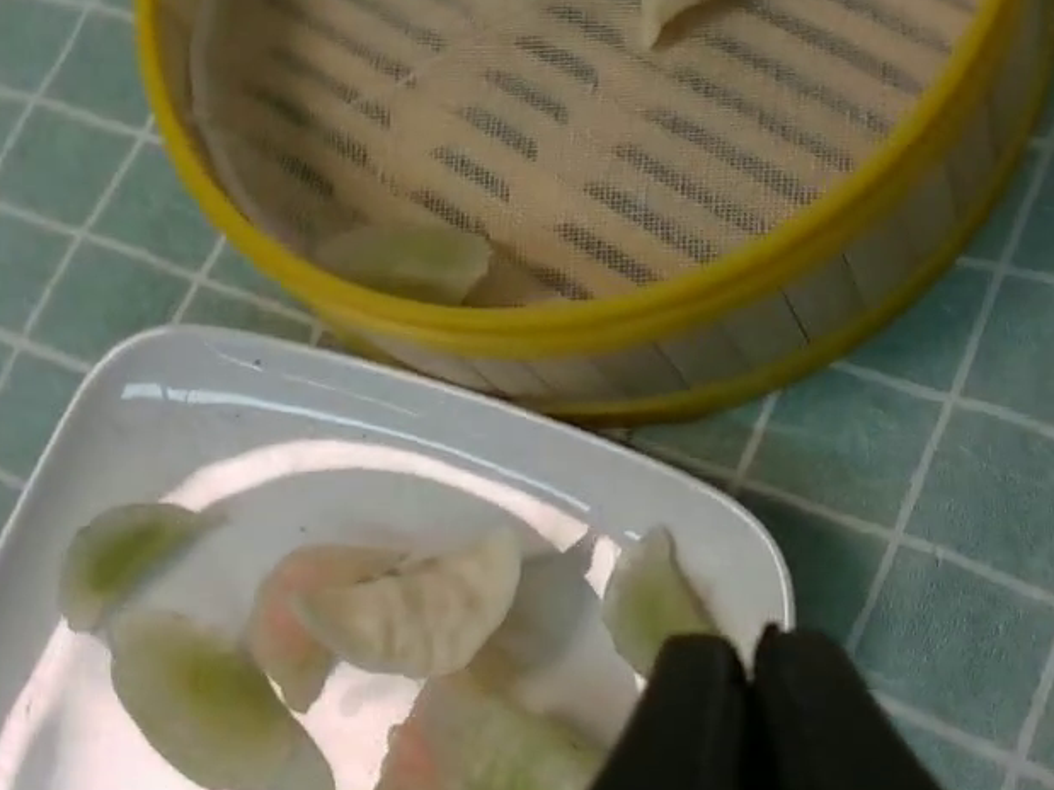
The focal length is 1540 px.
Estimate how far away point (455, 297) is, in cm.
41.1
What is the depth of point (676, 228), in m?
0.415
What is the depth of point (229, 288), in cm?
47.0
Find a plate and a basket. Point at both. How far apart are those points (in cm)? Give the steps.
Plate: at (227, 421), depth ≈ 44.9 cm
Basket: at (719, 217), depth ≈ 41.3 cm
Gap across the image ≈ 15.3 cm
Depth gap = 44.9 - 41.3 = 3.6 cm
Distance = √(gap across the image² + depth gap²) = √(15.3² + 3.6²) = 15.7 cm
